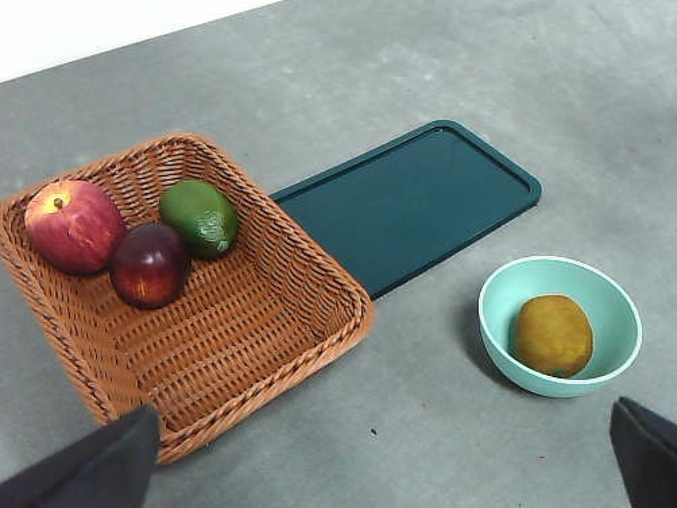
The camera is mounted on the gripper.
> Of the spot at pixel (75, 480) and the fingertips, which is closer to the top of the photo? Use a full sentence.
The fingertips are nearer the top of the photo than the spot at pixel (75, 480).
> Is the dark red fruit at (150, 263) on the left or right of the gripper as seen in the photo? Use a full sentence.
Relative to the end effector, the dark red fruit at (150, 263) falls on the left.
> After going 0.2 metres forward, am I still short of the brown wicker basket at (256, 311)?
Yes
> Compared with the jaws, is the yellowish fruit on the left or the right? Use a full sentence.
Relative to the gripper, the yellowish fruit is on the right.
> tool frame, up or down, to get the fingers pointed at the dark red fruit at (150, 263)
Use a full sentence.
In the gripper's own frame, pointing straight at the dark red fruit at (150, 263) requires the gripper to move down.
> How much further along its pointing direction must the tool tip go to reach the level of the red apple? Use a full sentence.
Counting only the direction the gripper points, the red apple is ahead of the jaw tips by 0.354 metres.
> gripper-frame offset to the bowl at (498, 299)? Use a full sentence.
Using the gripper's own axes, the move from the fingertips to the bowl at (498, 299) is 0.088 metres right, 0.124 metres down and 0.352 metres forward.
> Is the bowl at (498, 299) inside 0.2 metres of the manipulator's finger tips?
No
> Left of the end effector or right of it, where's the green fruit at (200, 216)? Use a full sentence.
To reach the green fruit at (200, 216), the hand has to go left.
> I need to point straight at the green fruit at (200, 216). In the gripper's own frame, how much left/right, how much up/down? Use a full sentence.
The sideways and vertical offset from the gripper's axis to the green fruit at (200, 216) is 0.156 metres left and 0.063 metres down.
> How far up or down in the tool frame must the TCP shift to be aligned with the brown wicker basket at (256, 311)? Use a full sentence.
For the arm to point straight at the brown wicker basket at (256, 311), its up/down shift in the gripper's own frame is 0.138 metres down.
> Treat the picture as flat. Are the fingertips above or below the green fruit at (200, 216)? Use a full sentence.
The fingertips appear below the green fruit at (200, 216) in the picture.
